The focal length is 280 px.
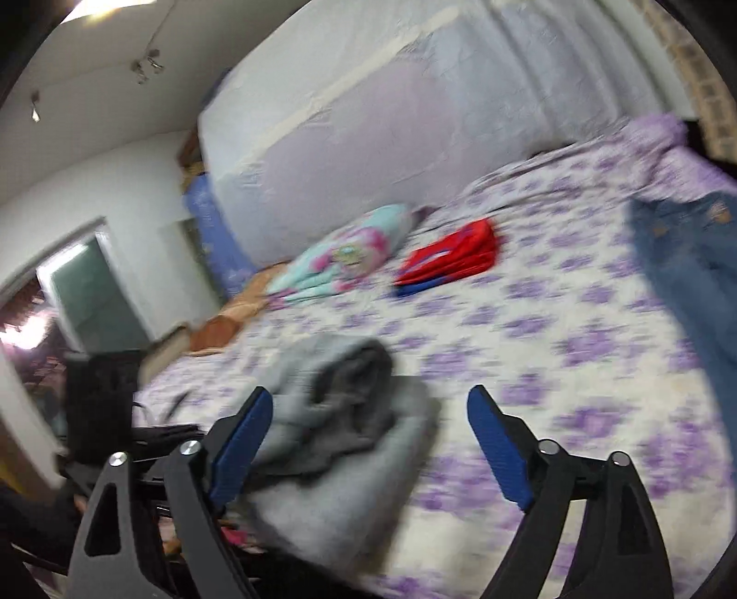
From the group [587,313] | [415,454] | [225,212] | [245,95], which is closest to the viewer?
[415,454]

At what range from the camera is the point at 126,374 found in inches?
6.41

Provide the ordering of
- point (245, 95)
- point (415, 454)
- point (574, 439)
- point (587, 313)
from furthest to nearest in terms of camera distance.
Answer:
point (245, 95) → point (587, 313) → point (415, 454) → point (574, 439)

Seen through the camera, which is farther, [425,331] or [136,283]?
[136,283]

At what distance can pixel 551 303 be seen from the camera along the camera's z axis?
288 mm

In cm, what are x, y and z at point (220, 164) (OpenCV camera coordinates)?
(-78.1, -72.7, 123.5)

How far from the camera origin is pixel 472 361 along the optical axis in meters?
0.27

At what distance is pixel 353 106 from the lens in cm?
87.0

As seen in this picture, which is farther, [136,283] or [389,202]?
[136,283]

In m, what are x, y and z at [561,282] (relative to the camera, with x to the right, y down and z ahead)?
(0.256, -0.026, 0.315)

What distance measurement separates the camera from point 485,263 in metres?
0.47

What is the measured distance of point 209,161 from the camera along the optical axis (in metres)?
1.26

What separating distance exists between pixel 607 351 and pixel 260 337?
0.75 m

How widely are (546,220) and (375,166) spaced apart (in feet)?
2.14

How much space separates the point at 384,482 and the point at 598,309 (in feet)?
0.89

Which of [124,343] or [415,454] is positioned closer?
[415,454]

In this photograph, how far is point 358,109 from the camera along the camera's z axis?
2.854 feet

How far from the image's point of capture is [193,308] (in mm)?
1801

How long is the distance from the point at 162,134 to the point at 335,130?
1.85 m

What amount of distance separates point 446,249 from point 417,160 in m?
0.51

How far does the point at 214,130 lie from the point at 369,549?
1730 millimetres

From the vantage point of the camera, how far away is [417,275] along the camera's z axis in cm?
54.1

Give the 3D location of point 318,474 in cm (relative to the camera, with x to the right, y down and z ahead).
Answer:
(-3.5, 12.3, 17.1)
